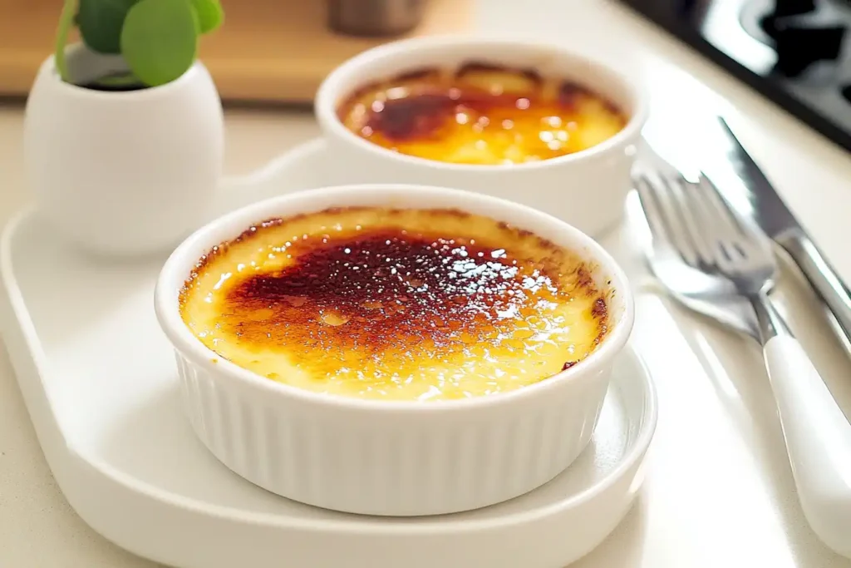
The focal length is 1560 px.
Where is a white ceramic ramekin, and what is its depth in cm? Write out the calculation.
Position in the image: (390, 430)
Edges: (182, 382), (601, 402)
Size in the image = sqrt((601 - 182)^2 + (402 - 382)^2) = 419 px
Physical size ≈ 9.1 cm
Distance = focal length * physical size / size in the image = 1560 * 9.1 / 419 = 33.9 cm
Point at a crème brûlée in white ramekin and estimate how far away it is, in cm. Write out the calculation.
Position in the image: (394, 346)
Edges: (166, 332), (615, 353)
Size in the image = sqrt((615 - 166)^2 + (353 - 332)^2) = 449 px
Physical size ≈ 10.6 cm
Distance = focal length * physical size / size in the image = 1560 * 10.6 / 449 = 36.8 cm
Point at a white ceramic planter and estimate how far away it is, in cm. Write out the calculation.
Position in the image: (122, 155)
Edges: (26, 117), (216, 189)
Size in the image = sqrt((216 - 26)^2 + (189 - 117)^2) = 203 px
Physical size ≈ 5.4 cm
Distance = focal length * physical size / size in the image = 1560 * 5.4 / 203 = 41.5 cm
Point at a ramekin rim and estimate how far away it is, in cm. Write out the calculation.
Position in the image: (376, 405)
Edges: (154, 299), (634, 320)
Size in the image = sqrt((634 - 154)^2 + (320 - 299)^2) = 480 px
Physical size ≈ 10.7 cm
Distance = focal length * physical size / size in the image = 1560 * 10.7 / 480 = 34.8 cm
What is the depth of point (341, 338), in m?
0.369
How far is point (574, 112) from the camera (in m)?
0.506
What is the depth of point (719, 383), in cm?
39.1
